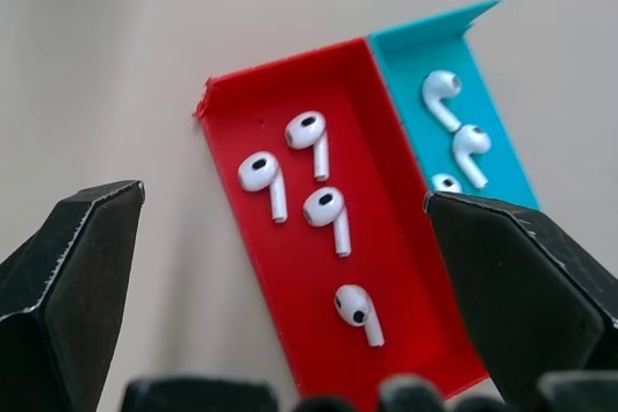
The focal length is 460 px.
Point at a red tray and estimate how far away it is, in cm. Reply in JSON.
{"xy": [248, 108], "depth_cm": 20.8}
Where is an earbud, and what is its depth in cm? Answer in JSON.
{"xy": [260, 172], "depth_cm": 19.2}
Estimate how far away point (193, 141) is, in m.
0.204
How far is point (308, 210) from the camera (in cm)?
19.9
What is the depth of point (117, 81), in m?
0.203
